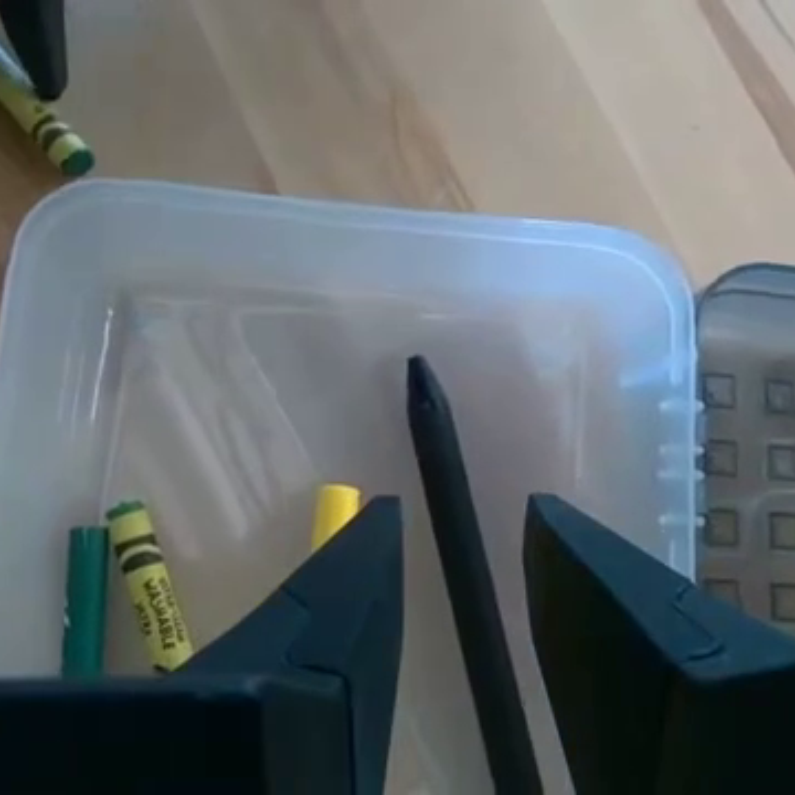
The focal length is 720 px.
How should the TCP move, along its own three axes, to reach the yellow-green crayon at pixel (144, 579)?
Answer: left: 2.4 inches, down: 1.3 inches, forward: 1.3 inches
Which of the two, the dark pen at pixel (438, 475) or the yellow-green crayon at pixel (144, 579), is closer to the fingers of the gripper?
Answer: the dark pen
